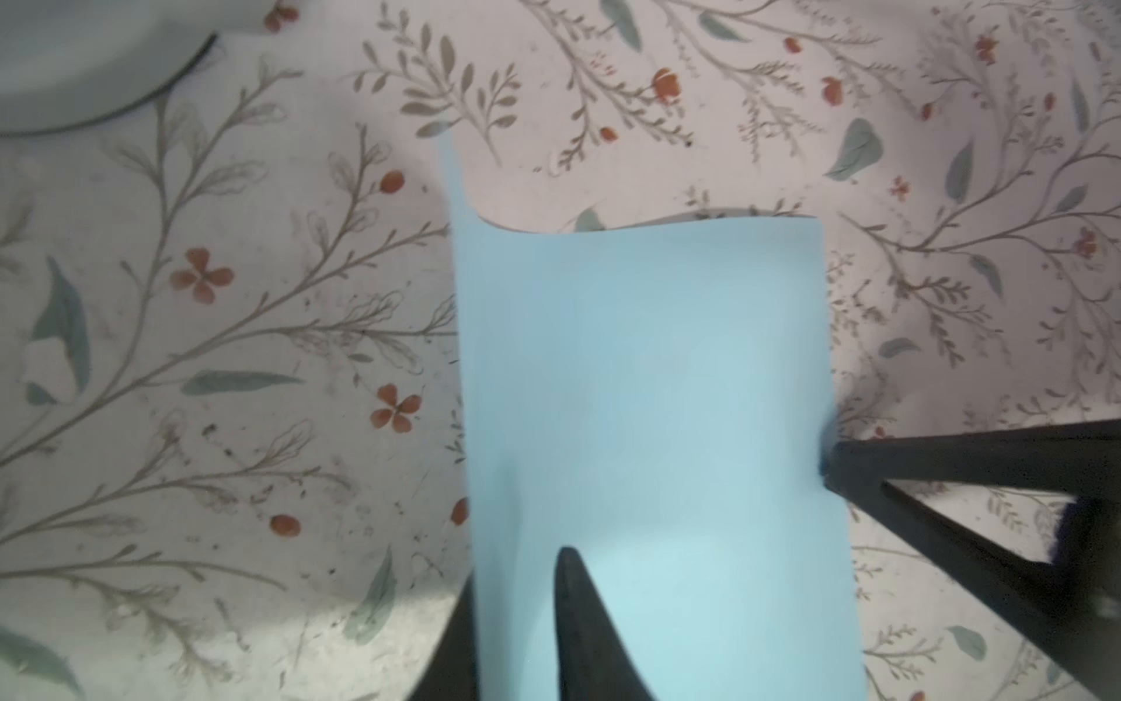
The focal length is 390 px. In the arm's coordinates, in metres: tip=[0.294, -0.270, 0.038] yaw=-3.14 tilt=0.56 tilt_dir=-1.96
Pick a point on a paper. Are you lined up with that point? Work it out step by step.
Paper: pixel (644, 344)
Where the gripper would land: (501, 524)
Gap right in the image ~ 0.050 m
Gap up in the image ~ 0.054 m
Image right, in the arm's axes = (cos(yaw), sin(yaw)) = (cos(-3.14), sin(-3.14)) = (-1.000, -0.002)
Image up, in the arm's axes = (-sin(yaw), cos(yaw)) = (0.002, -1.000)
Move = gap right * image right + gap up * image up = 0.050 * (-1.000, -0.002) + 0.054 * (0.002, -1.000) = (-0.050, -0.054) m
Target = tip + move = (0.294, -0.270) + (-0.050, -0.054) = (0.244, -0.324) m
Length of the move = sqrt((-0.050)**2 + (-0.054)**2) = 0.074 m
Lined up (within 0.02 m)? 0.074 >= 0.02, so no
